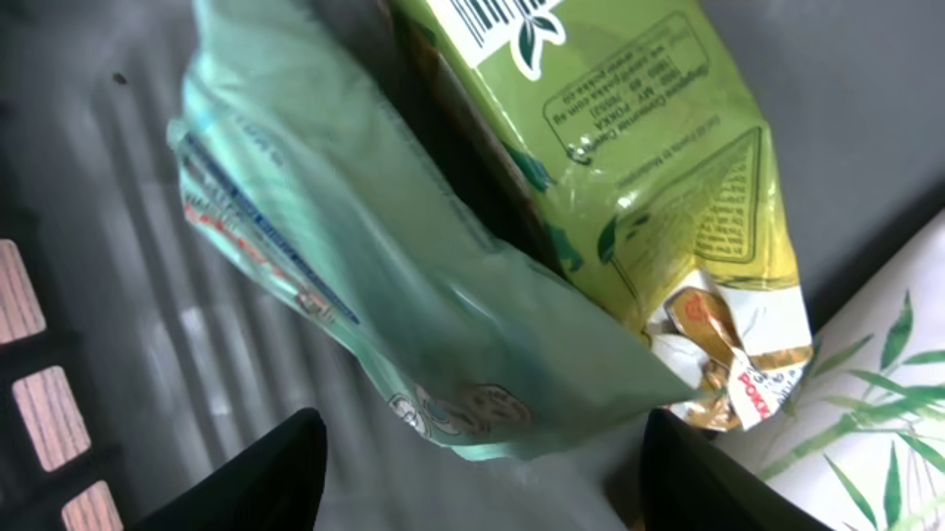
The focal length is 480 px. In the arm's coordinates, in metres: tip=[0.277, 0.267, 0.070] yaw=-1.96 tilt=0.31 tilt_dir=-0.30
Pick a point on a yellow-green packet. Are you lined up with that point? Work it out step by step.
Yellow-green packet: at (620, 164)
Where the gripper would land: (474, 358)
Offset right in the image ~ 0.025 m
Offset up in the image ~ 0.052 m
Image right, in the arm's axes = (cos(yaw), sin(yaw)) = (cos(-1.96), sin(-1.96)) = (-0.379, -0.925)
Image up, in the arm's axes = (-sin(yaw), cos(yaw)) = (0.925, -0.379)
Move = offset right * image right + offset up * image up = 0.025 * (-0.379, -0.925) + 0.052 * (0.925, -0.379) = (0.039, -0.043) m
New position = tip + move = (0.277, 0.267) + (0.039, -0.043) = (0.316, 0.224) m
Distance to move = sqrt(0.039**2 + (-0.043)**2) = 0.058 m
Lined up (within 0.02 m)? 0.058 >= 0.02, so no
